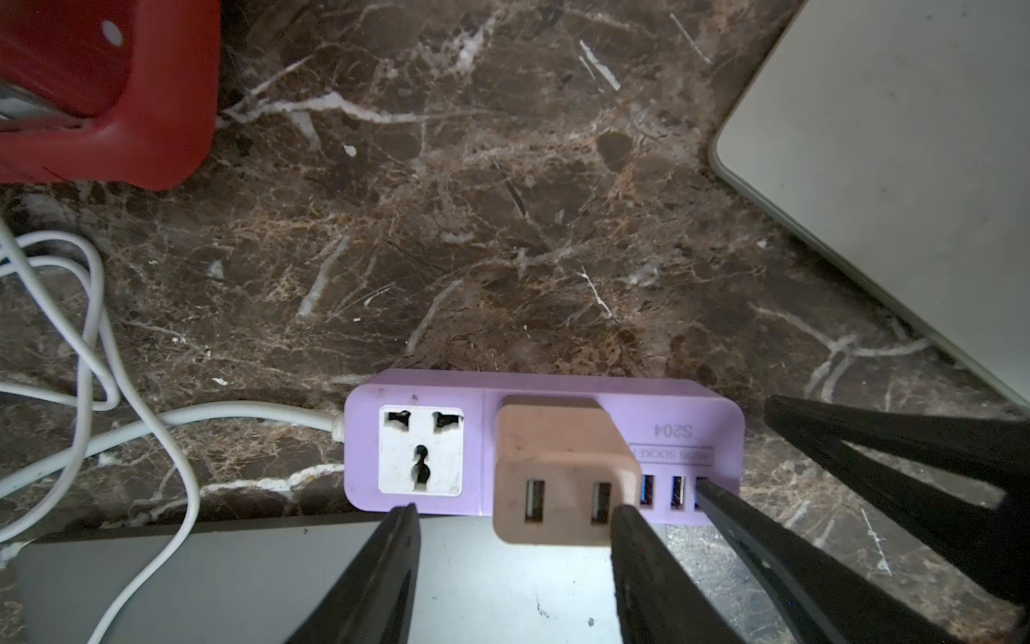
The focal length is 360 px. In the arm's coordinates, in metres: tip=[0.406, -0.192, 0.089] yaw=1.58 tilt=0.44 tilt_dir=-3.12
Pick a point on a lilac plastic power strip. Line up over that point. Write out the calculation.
Lilac plastic power strip: pixel (479, 390)
Going straight down, the gripper lands at: (510, 522)
Error right in the picture ≈ -0.013 m
Error up in the picture ≈ 0.024 m
Picture right, in the arm's axes = (cos(yaw), sin(yaw)) = (cos(1.58), sin(1.58)) = (-0.009, 1.000)
Picture up, in the arm's axes = (-sin(yaw), cos(yaw)) = (-1.000, -0.009)
Move = error right * picture right + error up * picture up = -0.013 * (-0.009, 1.000) + 0.024 * (-1.000, -0.009) = (-0.024, -0.013) m
New position = tip + move = (0.406, -0.192) + (-0.024, -0.013) = (0.382, -0.205) m
Distance to move = sqrt((-0.024)^2 + (-0.013)^2) = 0.027 m
Lined up before the move (within 0.02 m)? 0.027 >= 0.02, so no
